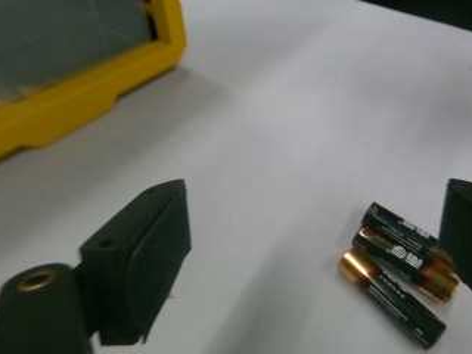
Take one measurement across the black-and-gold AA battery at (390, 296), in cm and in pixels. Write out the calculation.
Physical size ≈ 1.2 cm
Edge pixels: (380, 307), (399, 288)
Size in pixels = √((399 - 380)² + (307 - 288)²) = 27 px
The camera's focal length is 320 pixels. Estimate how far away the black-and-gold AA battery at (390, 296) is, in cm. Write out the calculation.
Distance from the camera = focal length × physical size / size in pixels = 320 × 1.2 / 27 = 14.2 cm
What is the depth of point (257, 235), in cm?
16.8
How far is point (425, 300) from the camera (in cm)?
15.2
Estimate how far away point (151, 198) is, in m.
0.08
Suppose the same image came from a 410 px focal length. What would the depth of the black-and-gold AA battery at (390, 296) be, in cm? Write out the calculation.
Distance from the camera = focal length × physical size / size in pixels = 410 × 1.2 / 27 = 18.2 cm
